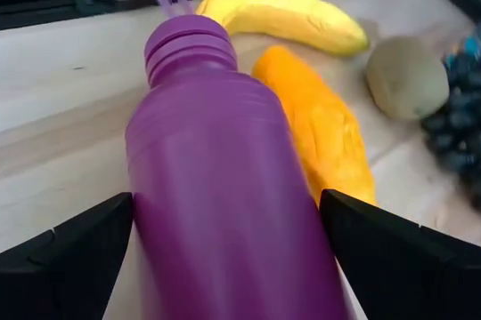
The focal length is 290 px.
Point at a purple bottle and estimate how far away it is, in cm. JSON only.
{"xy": [225, 178], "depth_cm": 8.7}
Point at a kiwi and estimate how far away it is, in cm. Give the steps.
Position in the image: (405, 79)
Edge pixels: (396, 36), (417, 119)
Span in the image = √((417 − 396)² + (119 − 36)²) = 86 px
Actual span ≈ 6.6 cm
Depth = focal length × actual span / span in the image = 290 × 6.6 / 86 = 22.3 cm
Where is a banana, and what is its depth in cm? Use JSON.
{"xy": [284, 20], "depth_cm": 22.5}
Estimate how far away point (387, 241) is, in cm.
7.3
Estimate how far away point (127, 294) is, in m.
0.13
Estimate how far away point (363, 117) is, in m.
0.23
